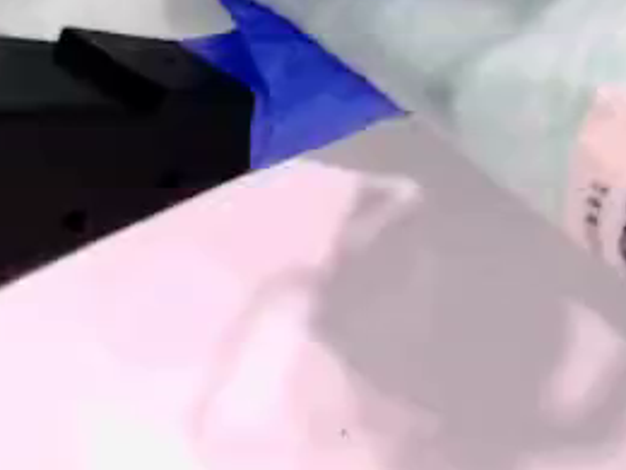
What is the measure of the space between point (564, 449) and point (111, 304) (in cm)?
9.4

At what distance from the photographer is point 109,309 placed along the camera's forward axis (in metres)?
0.208

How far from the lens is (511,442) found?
0.504 feet

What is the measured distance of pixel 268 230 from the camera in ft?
0.609

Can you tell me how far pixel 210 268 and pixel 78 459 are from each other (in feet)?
0.151

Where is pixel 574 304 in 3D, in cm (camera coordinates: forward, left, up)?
(14.7, -3.7, -1.1)

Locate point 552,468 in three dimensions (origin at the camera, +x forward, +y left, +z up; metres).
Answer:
(0.149, -0.034, -0.036)

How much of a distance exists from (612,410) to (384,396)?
0.127 ft

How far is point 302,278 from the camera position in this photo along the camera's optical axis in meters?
0.180

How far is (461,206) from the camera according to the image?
0.526 feet

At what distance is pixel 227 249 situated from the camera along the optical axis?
0.628ft

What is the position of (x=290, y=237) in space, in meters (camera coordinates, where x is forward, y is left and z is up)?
(0.183, 0.004, 0.000)

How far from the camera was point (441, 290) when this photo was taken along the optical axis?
162 millimetres

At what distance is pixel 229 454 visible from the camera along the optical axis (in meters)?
0.188

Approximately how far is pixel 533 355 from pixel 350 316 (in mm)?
34

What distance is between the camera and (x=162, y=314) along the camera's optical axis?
7.88 inches
